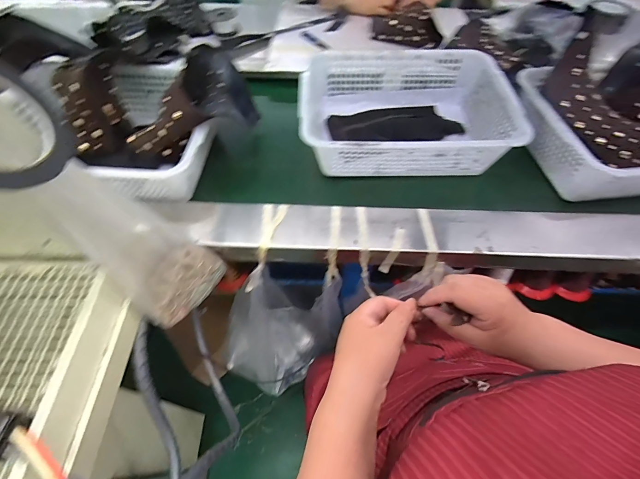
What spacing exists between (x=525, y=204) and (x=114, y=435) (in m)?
0.848

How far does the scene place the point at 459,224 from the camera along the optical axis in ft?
1.750

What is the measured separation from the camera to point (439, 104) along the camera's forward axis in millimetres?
728

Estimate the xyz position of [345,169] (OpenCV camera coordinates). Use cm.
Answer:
(4.8, -13.3, 60.5)

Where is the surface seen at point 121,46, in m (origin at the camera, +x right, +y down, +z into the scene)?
(-0.518, -0.504, 0.834)

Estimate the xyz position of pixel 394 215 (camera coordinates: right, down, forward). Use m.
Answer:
(0.124, -0.041, 0.537)

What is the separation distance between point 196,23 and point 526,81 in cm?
84.4

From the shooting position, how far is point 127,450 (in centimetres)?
56.1

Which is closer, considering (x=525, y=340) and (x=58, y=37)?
(x=525, y=340)

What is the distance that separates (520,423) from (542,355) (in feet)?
0.389

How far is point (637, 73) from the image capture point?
663 mm

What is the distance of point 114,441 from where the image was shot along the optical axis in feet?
1.745

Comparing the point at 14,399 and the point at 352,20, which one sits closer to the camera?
the point at 14,399

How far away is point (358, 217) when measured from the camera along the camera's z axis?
533 millimetres

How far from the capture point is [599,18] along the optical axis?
0.902 meters

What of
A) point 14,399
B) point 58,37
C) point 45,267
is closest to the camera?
point 14,399

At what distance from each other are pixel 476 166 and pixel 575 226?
18.7 cm

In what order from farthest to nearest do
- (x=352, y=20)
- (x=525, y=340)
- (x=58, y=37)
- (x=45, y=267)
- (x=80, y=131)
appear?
1. (x=352, y=20)
2. (x=58, y=37)
3. (x=80, y=131)
4. (x=45, y=267)
5. (x=525, y=340)

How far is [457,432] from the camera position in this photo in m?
0.223

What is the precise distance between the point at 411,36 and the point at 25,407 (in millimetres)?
987

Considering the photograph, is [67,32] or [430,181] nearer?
[430,181]

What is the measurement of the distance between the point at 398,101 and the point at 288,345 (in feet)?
2.062

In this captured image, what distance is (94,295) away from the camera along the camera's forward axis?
1.238 feet
